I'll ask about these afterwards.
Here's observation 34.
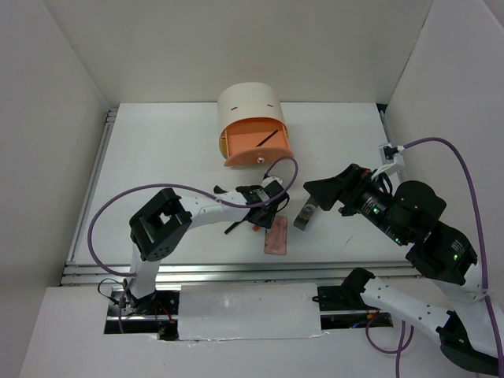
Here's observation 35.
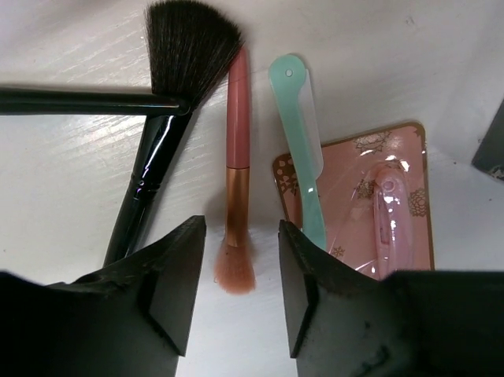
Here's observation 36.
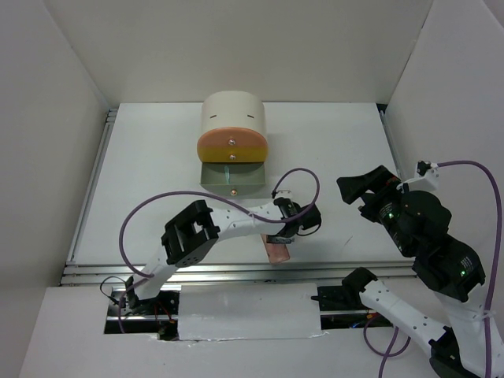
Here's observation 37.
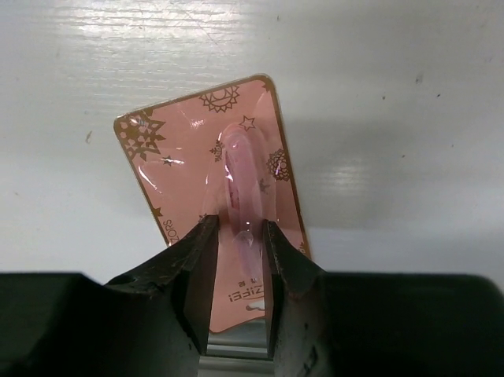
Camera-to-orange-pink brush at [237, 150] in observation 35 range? 14.2 centimetres
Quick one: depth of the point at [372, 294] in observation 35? 4.1 centimetres
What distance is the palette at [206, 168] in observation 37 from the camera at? 14.6 centimetres
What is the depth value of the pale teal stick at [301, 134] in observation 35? 13.9 centimetres
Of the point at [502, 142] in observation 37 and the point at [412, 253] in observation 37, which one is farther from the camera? The point at [412, 253] in observation 37
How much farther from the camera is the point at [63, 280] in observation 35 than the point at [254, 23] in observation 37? 5.5 centimetres
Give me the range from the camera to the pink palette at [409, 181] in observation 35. 14.8 centimetres
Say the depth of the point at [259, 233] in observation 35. 16.1 centimetres
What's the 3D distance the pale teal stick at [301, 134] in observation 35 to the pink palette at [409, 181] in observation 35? 5.9 centimetres
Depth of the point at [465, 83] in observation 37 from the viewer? 12.4 centimetres
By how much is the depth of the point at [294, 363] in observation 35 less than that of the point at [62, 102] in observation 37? 4.9 centimetres
